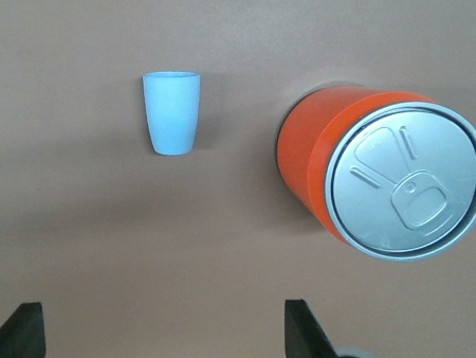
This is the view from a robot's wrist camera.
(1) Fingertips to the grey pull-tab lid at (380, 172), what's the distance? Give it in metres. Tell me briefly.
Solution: The distance from the fingertips to the grey pull-tab lid at (380, 172) is 0.312 m.
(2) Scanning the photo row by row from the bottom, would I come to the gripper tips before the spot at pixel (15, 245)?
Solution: Yes.
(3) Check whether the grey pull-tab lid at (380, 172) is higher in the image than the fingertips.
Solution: Yes.
